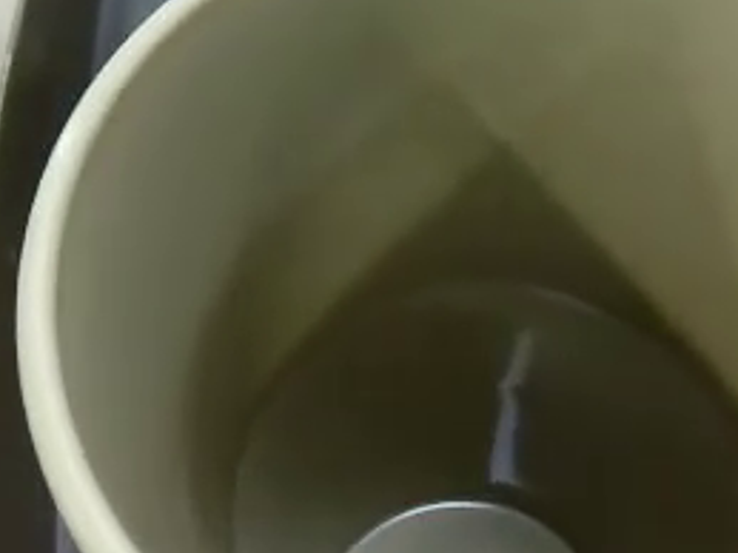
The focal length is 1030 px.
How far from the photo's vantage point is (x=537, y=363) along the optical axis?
0.178 m

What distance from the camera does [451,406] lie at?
7.26 inches

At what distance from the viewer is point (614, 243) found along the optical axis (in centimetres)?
15.7

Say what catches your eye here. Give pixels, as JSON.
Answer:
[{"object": "tumbler", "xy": [537, 303]}]

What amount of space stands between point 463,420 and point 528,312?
2.5 centimetres

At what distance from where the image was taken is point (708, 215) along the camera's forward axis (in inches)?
5.55

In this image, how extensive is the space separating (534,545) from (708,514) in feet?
0.129

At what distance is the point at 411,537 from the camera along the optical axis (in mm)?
193

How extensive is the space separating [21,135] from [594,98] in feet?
0.603

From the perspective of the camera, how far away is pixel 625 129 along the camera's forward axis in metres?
0.140

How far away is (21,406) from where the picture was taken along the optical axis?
0.779ft

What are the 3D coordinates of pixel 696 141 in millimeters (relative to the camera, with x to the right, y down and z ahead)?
(44, -18, 134)

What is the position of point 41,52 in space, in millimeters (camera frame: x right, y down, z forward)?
(-98, -64, 290)

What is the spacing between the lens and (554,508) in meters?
0.189

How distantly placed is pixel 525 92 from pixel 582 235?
29 millimetres
